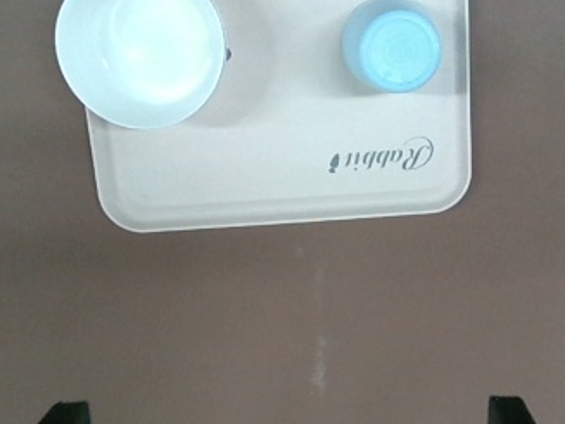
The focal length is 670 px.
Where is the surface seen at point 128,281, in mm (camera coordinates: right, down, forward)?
(-131, 58, 593)

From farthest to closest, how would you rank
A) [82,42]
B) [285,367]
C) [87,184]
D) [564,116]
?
[285,367] > [87,184] > [564,116] > [82,42]

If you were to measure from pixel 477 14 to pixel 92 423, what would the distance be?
0.491 metres

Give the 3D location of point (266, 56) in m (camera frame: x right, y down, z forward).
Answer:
(-0.012, -0.124, 0.528)

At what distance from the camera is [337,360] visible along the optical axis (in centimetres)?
60.6

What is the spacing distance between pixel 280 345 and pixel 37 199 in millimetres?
241

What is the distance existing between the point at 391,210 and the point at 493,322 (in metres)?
0.141

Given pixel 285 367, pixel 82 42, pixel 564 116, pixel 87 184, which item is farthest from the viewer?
pixel 285 367

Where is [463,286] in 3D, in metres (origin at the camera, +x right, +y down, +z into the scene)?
(0.158, 0.064, 0.580)

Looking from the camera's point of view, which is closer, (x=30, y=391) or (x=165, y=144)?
(x=165, y=144)

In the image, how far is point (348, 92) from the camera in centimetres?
53.3

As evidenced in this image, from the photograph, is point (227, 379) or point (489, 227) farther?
point (227, 379)

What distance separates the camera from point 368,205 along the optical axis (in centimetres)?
56.0

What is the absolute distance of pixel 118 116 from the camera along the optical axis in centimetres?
49.7

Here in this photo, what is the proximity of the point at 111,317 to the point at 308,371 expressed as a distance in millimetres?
179

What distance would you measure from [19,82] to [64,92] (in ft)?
0.119

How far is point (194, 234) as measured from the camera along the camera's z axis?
57.7 centimetres

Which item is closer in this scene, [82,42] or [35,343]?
[82,42]

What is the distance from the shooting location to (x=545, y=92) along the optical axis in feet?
1.727

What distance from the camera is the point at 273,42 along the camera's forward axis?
52.4 centimetres

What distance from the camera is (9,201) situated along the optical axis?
576 millimetres

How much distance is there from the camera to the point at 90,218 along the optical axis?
22.73 inches

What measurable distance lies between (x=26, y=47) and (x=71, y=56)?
76 millimetres
